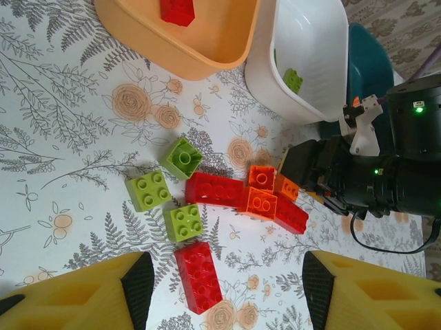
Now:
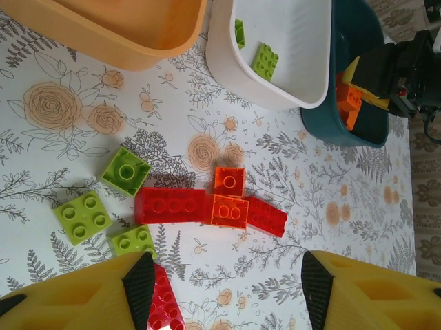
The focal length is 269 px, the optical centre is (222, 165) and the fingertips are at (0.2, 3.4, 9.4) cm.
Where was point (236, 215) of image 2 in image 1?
[266, 207]
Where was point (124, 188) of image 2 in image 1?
[182, 170]
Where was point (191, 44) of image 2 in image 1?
[241, 60]
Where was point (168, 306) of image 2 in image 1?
[210, 276]
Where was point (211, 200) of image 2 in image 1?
[247, 191]
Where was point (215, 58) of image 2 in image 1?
[253, 75]
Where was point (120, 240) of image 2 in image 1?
[177, 213]
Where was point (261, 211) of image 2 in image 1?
[287, 207]
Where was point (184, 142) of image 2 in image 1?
[225, 142]
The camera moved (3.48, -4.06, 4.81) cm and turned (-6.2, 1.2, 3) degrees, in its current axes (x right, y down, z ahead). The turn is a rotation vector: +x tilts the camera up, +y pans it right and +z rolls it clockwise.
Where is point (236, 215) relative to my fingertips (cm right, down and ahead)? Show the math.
In image 1: (266, 207)
Lens distortion: small
Without the rotation = (266, 207) rotated by (6.2, -1.2, -3) degrees = (261, 175)
Disparity in y = 175 - 215 = -40 px
Pixels from centre = 175 - 165 = 10 px
Depth = (focal length * move down - pixels from centre * move ahead) / disparity = (269 * (-4.06) - 10 * 4.81) / (-40) = (-1092.14 - 48.1) / (-40) = -1140.24 / (-40) = 28.5 cm
Right of the camera = (x - centre x) * depth / focal length = (236 - 222) * 28.5 / 269 = 1.5 cm
Down from the camera = (y - centre y) * depth / focal length = (215 - 165) * 28.5 / 269 = 5.3 cm
From the fingertips = (right, down, depth) - fingertips = (1.5, 5.3, 28.5) - (0.2, 3.4, 9.4) = (1.3, 1.9, 19.1) cm
Is that point where the fingertips would close? no
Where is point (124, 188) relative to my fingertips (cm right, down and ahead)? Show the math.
In image 1: (182, 170)
Lens distortion: small
Without the rotation = (182, 170) rotated by (6.2, -1.2, -3) degrees = (176, 143)
Disparity in x = 176 - 124 = 52 px
Pixels from centre = 176 - 222 = -46 px
Depth = (focal length * move right - pixels from centre * move ahead) / disparity = (269 * 3.48 - (-46) * 4.81) / 52 = (936.12 - (-221.26)) / 52 = 1157.38 / 52 = 22.3 cm
Right of the camera = (x - centre x) * depth / focal length = (124 - 222) * 22.3 / 269 = -8.1 cm
Down from the camera = (y - centre y) * depth / focal length = (188 - 165) * 22.3 / 269 = 1.9 cm
From the fingertips = (right, down, depth) - fingertips = (-8.1, 1.9, 22.3) - (0.2, 3.4, 9.4) = (-8.3, -1.5, 12.9) cm
Is that point where the fingertips would close? no
